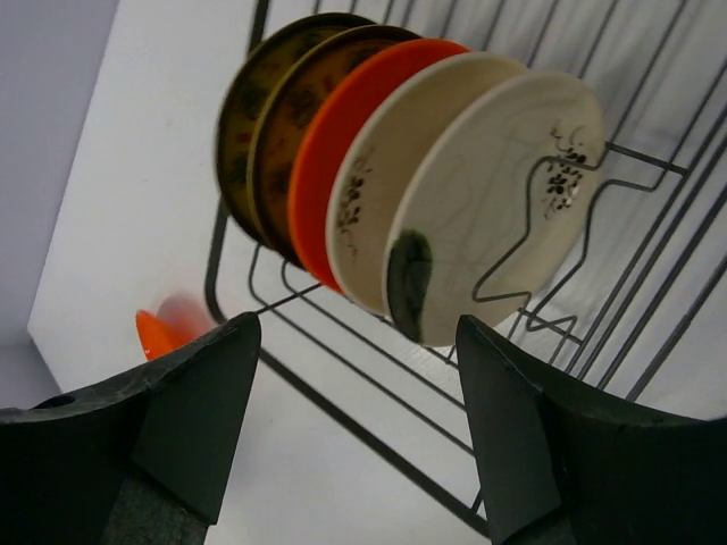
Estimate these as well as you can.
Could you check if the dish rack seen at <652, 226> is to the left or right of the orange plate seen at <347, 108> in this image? Right.
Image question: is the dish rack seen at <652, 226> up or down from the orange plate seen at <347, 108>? Down.
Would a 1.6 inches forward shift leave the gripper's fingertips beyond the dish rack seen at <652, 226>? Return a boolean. False
